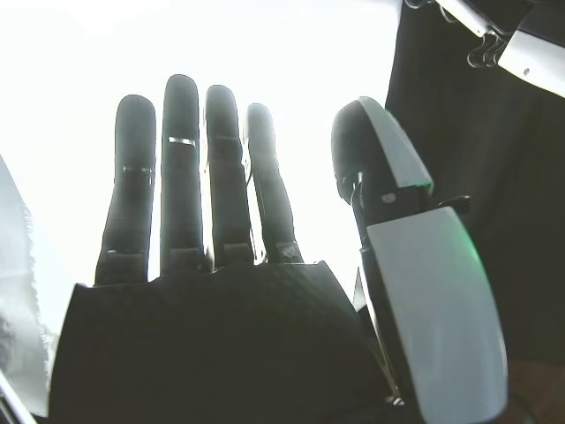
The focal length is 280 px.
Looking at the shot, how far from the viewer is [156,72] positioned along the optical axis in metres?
0.285

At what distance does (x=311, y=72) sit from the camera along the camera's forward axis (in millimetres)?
359

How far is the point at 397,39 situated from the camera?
0.397 meters

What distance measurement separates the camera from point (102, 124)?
28.7 cm
